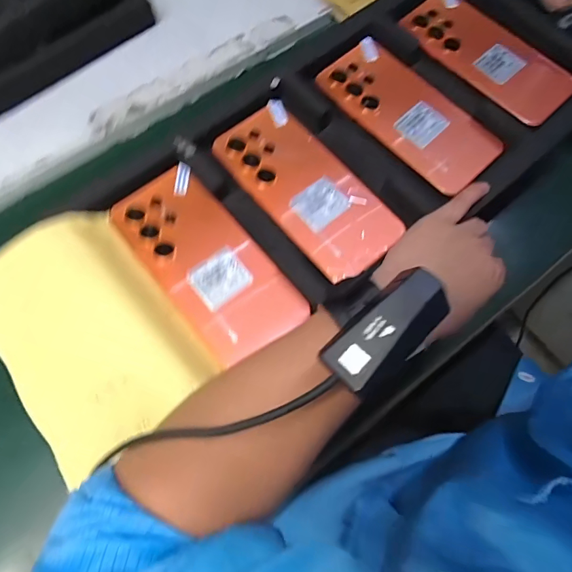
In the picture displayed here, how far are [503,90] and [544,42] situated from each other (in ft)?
0.268

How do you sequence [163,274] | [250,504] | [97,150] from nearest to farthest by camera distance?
[250,504] → [163,274] → [97,150]

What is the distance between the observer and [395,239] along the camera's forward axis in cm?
34.2

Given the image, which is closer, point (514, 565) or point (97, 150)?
point (514, 565)

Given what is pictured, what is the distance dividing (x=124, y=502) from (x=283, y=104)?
335mm

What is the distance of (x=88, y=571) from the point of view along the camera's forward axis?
0.189 m

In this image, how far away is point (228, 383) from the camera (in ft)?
0.882

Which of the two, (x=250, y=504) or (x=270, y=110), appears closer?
(x=250, y=504)

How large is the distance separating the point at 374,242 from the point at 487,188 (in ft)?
0.326

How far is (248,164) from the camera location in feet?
1.206

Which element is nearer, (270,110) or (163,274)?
(163,274)

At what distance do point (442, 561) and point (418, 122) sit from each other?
33.5 cm

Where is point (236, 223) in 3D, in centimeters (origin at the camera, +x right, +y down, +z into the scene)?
(-4.0, -5.1, 34.8)

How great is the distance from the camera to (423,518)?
0.235 metres

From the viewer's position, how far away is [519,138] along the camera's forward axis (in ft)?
1.233

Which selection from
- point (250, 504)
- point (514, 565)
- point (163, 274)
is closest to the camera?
point (514, 565)

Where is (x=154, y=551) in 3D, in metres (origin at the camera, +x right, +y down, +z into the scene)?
(-0.060, 0.122, 0.197)

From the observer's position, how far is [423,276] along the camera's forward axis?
0.219 metres

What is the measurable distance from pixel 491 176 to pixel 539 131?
0.224ft

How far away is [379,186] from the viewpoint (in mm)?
365

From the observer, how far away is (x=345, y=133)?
0.383m

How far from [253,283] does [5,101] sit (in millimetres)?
386

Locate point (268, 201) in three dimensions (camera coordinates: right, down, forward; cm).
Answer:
(-1.5, -7.1, 35.7)
